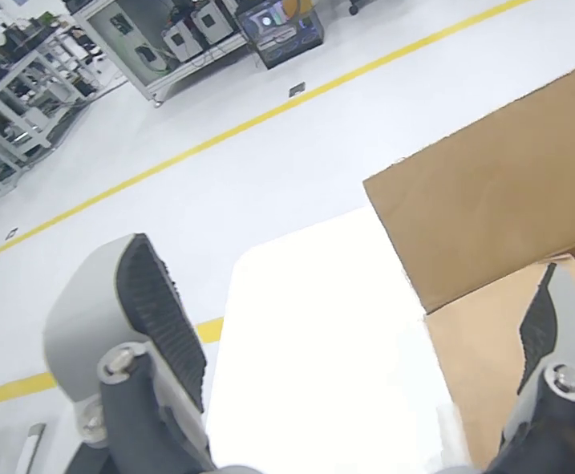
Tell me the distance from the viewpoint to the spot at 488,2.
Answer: Its depth is about 2.0 m.
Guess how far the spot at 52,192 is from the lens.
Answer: 3.5 m, roughly.
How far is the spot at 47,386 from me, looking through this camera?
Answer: 1.9 m or so.
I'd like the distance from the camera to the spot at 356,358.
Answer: Close to 0.5 m.
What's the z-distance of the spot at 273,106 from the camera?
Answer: It's about 2.4 m away.
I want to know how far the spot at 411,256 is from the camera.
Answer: 0.3 m or so.
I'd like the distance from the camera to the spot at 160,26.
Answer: I'd estimate 3.3 m.
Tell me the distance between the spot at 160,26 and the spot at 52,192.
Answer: About 1.6 m, straight-line.
